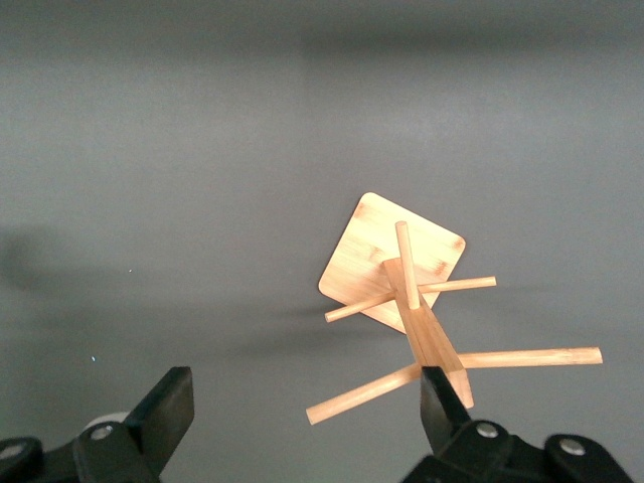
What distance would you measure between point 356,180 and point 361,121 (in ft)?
0.27

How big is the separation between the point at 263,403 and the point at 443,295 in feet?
1.06

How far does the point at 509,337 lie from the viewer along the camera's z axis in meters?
0.57

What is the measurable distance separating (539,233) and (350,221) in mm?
269

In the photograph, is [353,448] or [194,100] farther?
[353,448]

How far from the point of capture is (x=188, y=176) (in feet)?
1.85

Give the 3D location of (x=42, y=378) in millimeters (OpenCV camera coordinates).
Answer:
(-457, 220, 625)

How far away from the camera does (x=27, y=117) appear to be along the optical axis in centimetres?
56.6

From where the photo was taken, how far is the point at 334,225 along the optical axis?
563mm

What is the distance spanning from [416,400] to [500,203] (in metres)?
0.32

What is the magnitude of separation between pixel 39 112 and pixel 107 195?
0.502 ft

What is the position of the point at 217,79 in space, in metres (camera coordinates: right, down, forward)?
(-0.150, -0.229, 0.544)

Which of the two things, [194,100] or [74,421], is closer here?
[194,100]

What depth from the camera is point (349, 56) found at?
0.53 metres

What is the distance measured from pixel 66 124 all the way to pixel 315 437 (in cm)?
60.5

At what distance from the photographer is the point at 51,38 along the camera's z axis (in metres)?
0.55

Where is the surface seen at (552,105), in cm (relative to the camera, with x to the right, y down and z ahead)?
(30.9, -18.7, 52.3)

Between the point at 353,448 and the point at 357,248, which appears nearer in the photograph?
the point at 357,248

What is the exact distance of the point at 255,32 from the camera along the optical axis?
1.746 feet

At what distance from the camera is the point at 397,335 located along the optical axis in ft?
1.91

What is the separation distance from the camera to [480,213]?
0.55 m
